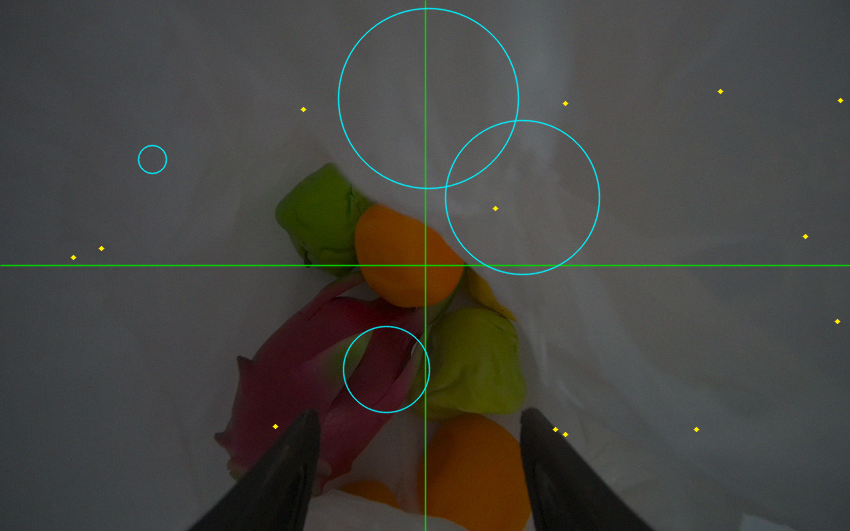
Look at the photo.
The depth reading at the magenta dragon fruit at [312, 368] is fifteen centimetres.
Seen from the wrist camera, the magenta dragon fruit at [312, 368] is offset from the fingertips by five centimetres left.
